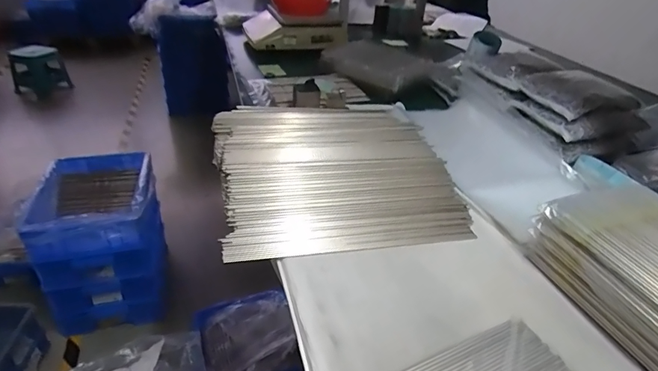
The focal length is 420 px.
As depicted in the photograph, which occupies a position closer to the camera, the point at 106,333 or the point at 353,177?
the point at 353,177

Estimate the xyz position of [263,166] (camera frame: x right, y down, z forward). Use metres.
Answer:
(-0.108, -0.032, 0.698)

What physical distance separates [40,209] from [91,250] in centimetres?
32.8

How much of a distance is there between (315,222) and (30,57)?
2151mm

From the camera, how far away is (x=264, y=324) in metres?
1.20

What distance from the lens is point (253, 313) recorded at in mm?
1238

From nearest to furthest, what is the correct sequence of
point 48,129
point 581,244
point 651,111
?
point 581,244, point 651,111, point 48,129

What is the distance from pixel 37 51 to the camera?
6.791 feet

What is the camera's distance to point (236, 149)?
73.7 centimetres

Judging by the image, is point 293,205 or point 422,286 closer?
point 422,286

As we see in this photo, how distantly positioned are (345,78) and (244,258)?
0.71m

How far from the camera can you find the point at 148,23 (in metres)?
1.97

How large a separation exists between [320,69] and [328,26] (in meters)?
0.19

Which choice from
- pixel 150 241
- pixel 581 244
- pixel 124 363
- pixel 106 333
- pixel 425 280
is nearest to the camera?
pixel 581 244

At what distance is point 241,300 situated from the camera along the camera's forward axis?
4.140 ft

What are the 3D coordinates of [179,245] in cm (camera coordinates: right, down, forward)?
(-54.0, 21.8, 153.0)

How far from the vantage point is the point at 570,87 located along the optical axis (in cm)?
80.6

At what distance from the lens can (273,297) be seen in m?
1.27

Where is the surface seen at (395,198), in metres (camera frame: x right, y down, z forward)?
(0.109, 0.022, 0.698)

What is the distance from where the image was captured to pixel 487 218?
0.69 m

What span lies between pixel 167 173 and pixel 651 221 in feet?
6.32

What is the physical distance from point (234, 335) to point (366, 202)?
28.08 inches
